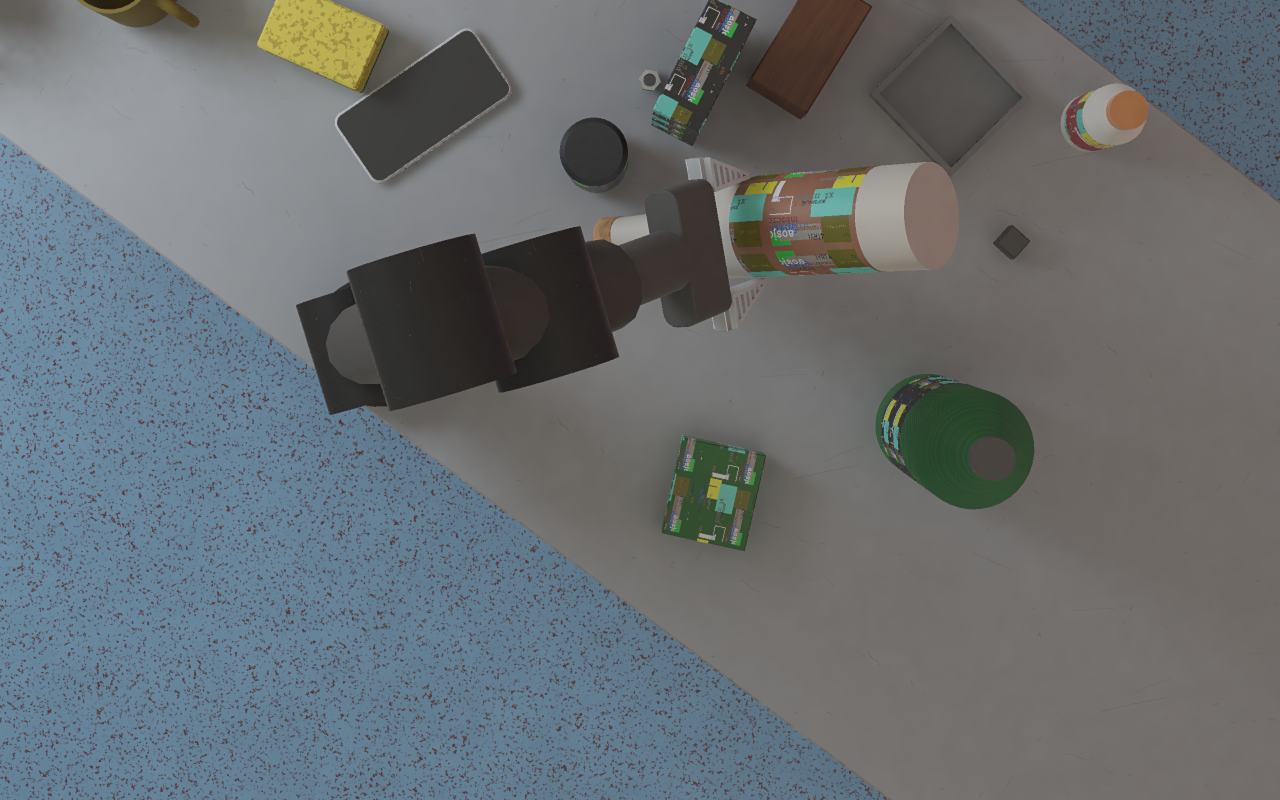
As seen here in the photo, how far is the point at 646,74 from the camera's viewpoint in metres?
1.658

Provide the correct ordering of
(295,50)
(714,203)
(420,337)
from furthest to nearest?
(295,50), (714,203), (420,337)

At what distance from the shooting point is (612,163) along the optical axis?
1536mm

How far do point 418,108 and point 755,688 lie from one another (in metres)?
0.567

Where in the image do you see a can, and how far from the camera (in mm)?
(594, 154), 1536 mm

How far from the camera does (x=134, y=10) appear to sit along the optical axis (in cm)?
158.5

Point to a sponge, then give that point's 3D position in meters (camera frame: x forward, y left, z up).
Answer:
[325, 40], at (1.626, 0.257, 0.294)

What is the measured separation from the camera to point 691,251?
1.409m

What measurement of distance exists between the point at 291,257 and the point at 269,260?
0.019 metres

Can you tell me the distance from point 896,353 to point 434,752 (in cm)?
94.9

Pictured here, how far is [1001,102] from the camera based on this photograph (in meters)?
1.665

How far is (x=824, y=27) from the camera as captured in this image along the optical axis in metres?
1.600

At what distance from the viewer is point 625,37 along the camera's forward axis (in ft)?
5.457

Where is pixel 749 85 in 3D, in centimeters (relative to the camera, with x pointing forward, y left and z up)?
(164.8, -9.1, 26.1)

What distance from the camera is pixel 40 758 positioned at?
7.774 ft

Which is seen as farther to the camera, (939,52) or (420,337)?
(939,52)

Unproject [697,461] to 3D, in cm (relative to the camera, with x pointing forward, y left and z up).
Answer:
(165.7, -4.8, -5.1)

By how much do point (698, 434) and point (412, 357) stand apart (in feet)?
1.744

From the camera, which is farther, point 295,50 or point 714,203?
point 295,50
